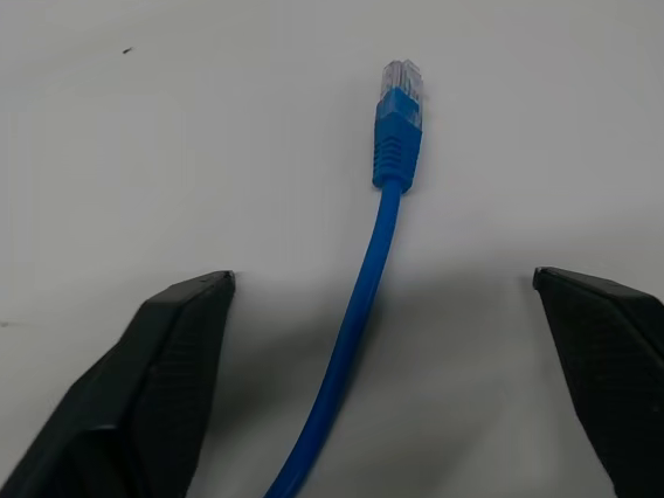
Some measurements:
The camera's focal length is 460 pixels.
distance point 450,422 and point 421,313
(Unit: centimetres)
2.3cm

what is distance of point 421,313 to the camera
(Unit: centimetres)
Close to 10.4cm.

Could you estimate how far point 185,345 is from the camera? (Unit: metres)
Its depth is about 0.074m.

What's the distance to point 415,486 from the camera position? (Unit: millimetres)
It's roughly 88mm from the lens.

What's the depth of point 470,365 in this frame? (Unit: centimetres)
Its depth is about 10.0cm.

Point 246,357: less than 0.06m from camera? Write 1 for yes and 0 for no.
0

